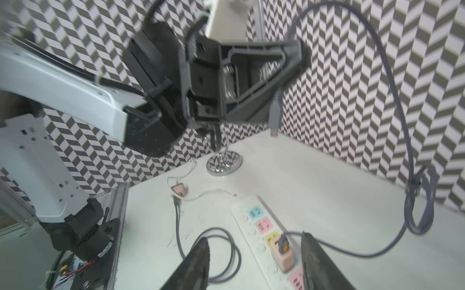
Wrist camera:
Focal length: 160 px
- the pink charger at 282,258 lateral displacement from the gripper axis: Right by 2.7in
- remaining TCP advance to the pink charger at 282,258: 4.8in
